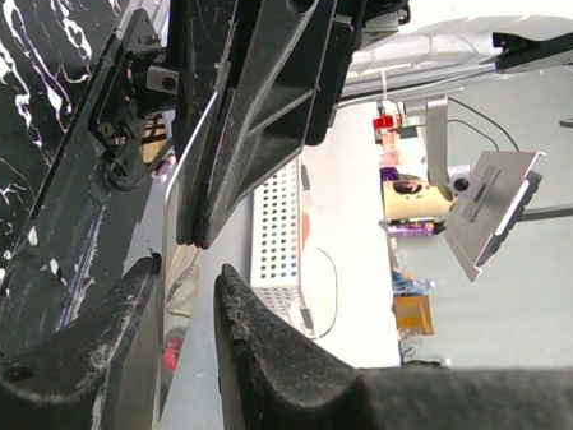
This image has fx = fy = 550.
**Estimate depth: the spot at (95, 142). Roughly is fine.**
0.45 metres

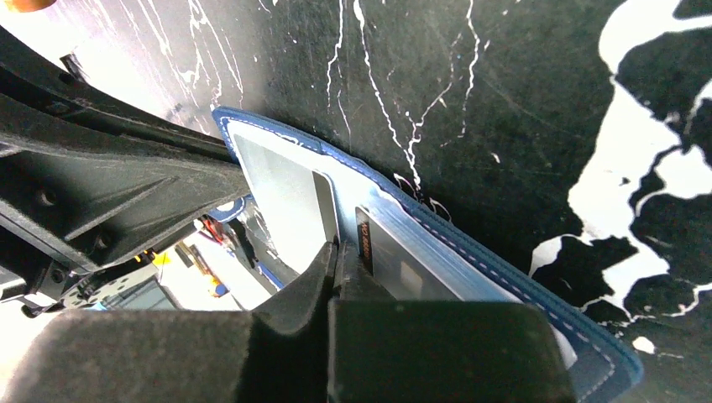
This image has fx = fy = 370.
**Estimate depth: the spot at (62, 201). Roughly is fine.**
0.15 metres

